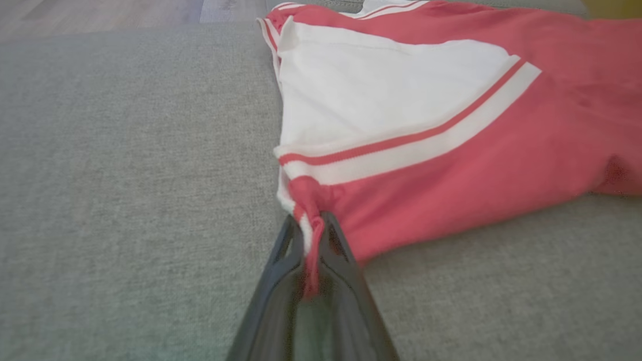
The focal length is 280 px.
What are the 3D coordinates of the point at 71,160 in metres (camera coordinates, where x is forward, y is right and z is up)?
(0.118, -0.111, 0.009)

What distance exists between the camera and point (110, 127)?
133mm

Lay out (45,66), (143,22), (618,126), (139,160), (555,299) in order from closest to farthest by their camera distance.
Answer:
(555,299) → (139,160) → (618,126) → (45,66) → (143,22)

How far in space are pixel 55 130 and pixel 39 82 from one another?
6.3 cm

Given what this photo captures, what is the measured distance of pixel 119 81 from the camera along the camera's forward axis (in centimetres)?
16.2

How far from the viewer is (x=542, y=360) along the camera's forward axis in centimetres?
8.2

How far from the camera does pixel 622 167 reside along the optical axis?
0.389 ft

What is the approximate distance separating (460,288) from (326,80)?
11.6 cm

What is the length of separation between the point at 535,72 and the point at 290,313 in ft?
0.597

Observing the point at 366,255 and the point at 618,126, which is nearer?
the point at 366,255

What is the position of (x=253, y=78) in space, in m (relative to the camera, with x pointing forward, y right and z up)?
(0.168, -0.040, 0.061)

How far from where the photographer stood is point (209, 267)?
0.092m

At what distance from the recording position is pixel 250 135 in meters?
0.134

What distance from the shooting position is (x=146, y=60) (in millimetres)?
182

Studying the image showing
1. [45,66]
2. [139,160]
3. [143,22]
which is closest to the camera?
[139,160]

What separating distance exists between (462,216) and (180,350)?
0.341 feet

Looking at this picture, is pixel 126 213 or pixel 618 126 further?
pixel 618 126

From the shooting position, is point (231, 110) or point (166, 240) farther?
point (231, 110)

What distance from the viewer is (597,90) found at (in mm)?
165

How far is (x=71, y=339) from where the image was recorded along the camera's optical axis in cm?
7.5

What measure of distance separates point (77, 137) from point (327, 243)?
0.132 metres

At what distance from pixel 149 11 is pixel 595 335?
1510 millimetres

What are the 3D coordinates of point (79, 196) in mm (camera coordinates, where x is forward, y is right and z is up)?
(106, -96, -6)
